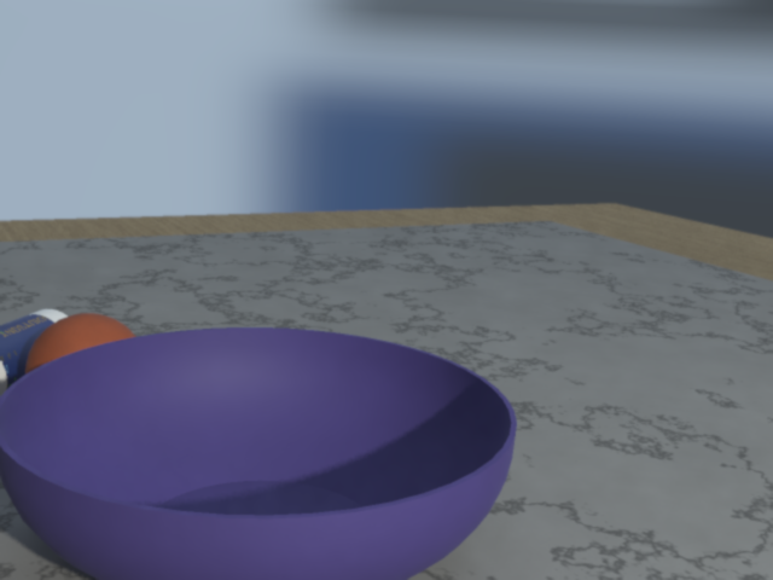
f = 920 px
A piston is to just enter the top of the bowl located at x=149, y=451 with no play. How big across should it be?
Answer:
Around 0.22 meters.
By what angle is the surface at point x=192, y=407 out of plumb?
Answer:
Around 41°.
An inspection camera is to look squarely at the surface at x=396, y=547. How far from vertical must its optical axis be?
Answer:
Around 79°.
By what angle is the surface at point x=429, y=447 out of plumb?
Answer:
Around 44°.
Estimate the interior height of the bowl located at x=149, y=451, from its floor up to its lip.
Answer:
Around 0.07 meters.
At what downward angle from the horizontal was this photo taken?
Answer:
Around 14°.
